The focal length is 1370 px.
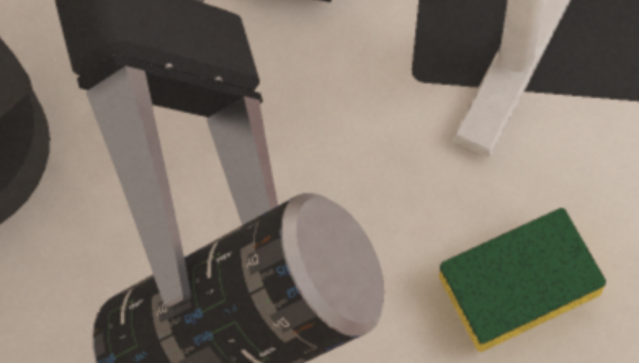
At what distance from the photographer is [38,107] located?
0.99 metres

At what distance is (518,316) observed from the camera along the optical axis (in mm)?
916

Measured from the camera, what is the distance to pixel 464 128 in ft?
3.24

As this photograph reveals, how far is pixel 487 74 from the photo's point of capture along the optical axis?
100.6cm
